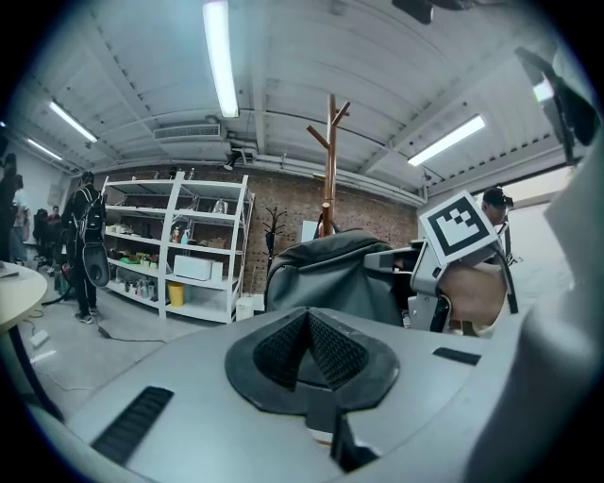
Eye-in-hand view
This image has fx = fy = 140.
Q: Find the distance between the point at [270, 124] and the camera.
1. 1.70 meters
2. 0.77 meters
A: 1.
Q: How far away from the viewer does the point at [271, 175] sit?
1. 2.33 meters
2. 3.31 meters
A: 1.
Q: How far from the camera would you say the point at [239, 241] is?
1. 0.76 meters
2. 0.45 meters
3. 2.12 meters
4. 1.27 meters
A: 3.
